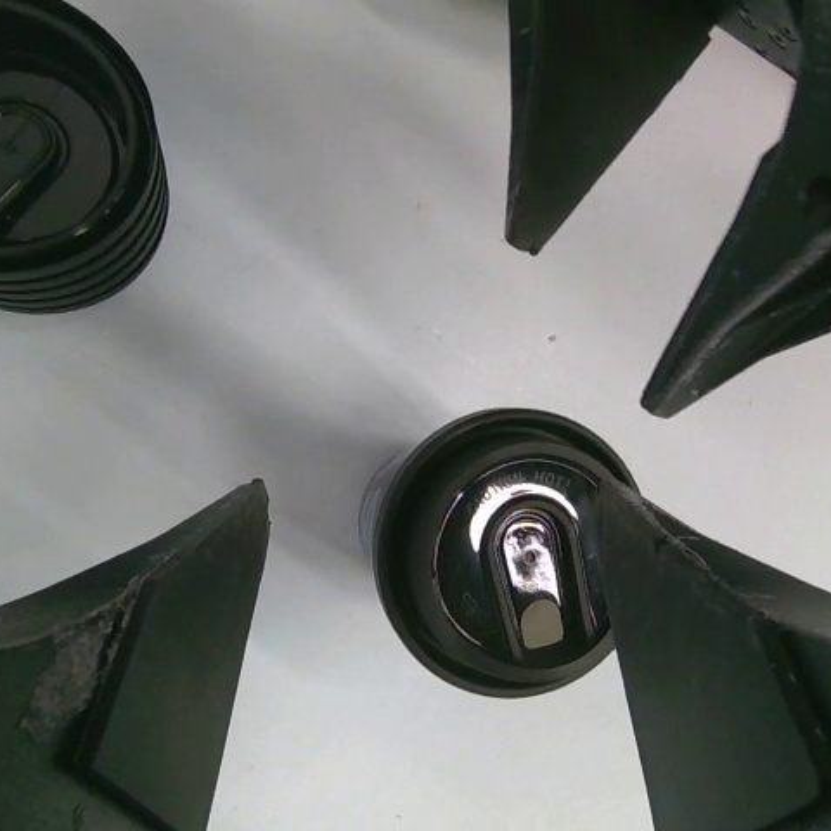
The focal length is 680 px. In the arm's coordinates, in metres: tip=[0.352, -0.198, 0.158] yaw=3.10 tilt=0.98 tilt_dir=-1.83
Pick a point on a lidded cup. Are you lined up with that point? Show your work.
Lidded cup: at (504, 551)
Where the gripper would land, going straight down: (377, 493)
Offset right in the picture ≈ 0.036 m
Offset up in the picture ≈ -0.018 m
Picture right, in the arm's axes = (cos(yaw), sin(yaw)) = (cos(3.10), sin(3.10)) = (-0.999, 0.042)
Picture up, in the arm's axes = (-sin(yaw), cos(yaw)) = (-0.042, -0.999)
Move = offset right × picture right + offset up × picture up = 0.036 × (-0.999, 0.042) + (-0.018) × (-0.042, -0.999) = (-0.035, 0.019) m
Goal = tip + move = (0.352, -0.198) + (-0.035, 0.019) = (0.317, -0.179) m
Distance to move = √((-0.035)² + 0.019²) = 0.040 m
Lined up (within 0.02 m)? 0.040 ≥ 0.02, so no
